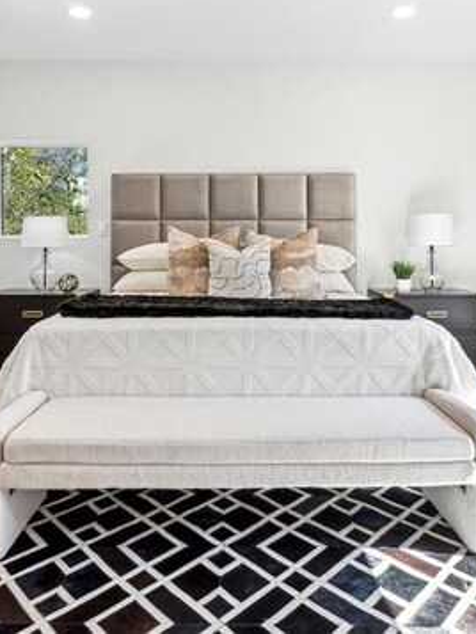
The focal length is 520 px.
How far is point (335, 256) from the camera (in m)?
4.14
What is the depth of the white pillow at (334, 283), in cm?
394.1
